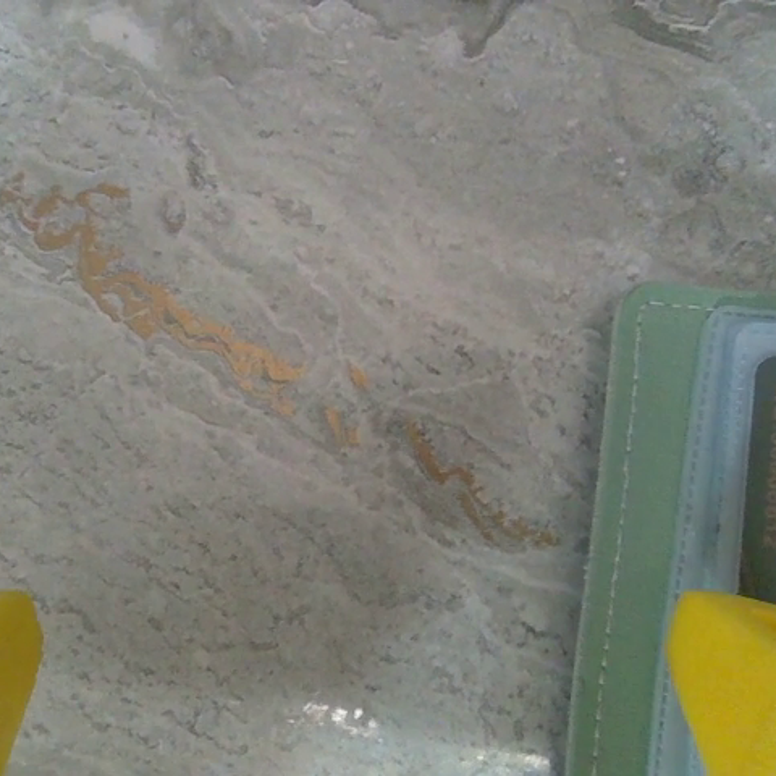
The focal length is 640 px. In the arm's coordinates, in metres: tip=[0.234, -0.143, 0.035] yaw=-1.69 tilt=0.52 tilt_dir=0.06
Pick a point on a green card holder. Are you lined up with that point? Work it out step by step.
Green card holder: at (692, 348)
Spot straight below the gripper: (364, 590)
Error right in the image ~ 0.056 m
Error up in the image ~ 0.042 m
Image right, in the arm's axes = (cos(yaw), sin(yaw)) = (cos(-1.69), sin(-1.69)) = (-0.119, -0.993)
Image up, in the arm's axes = (-sin(yaw), cos(yaw)) = (0.993, -0.119)
Move = error right * image right + error up * image up = 0.056 * (-0.119, -0.993) + 0.042 * (0.993, -0.119) = (0.035, -0.061) m
Goal = tip + move = (0.234, -0.143) + (0.035, -0.061) = (0.269, -0.204) m
Distance to move = sqrt(0.035**2 + (-0.061)**2) = 0.070 m
Lined up (within 0.02 m)? 0.070 >= 0.02, so no
